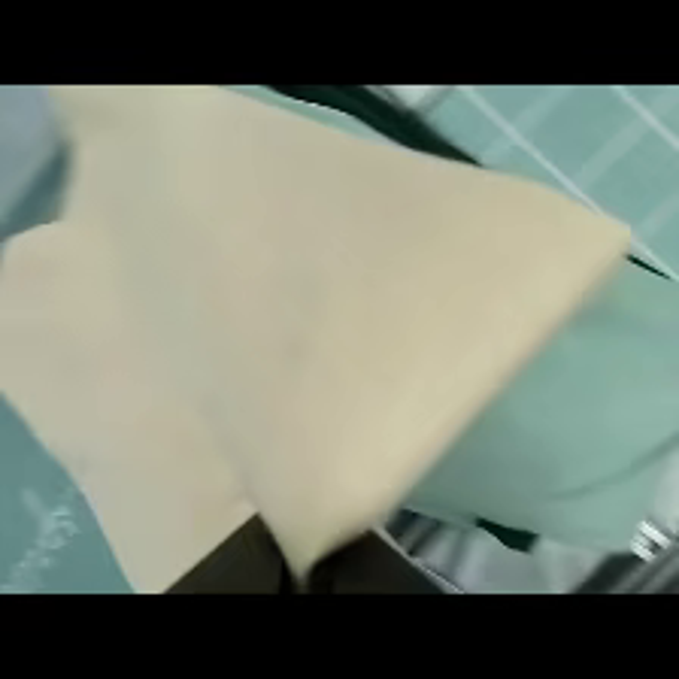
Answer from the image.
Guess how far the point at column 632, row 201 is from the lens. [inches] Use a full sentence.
Judging by eye, the point at column 632, row 201 is 16.6 in from the camera.

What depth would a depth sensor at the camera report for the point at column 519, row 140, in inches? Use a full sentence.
The point at column 519, row 140 is at a depth of 16.5 in.

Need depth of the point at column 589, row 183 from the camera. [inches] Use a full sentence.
The distance between the lens and the point at column 589, row 183 is 16.5 in.

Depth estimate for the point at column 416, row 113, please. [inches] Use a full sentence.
The estimated depth of the point at column 416, row 113 from the camera is 16.4 in.

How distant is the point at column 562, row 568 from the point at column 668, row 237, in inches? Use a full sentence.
The direct distance between the point at column 668, row 237 and the point at column 562, row 568 works out to 8.8 in.

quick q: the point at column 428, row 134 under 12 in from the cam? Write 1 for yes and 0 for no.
0

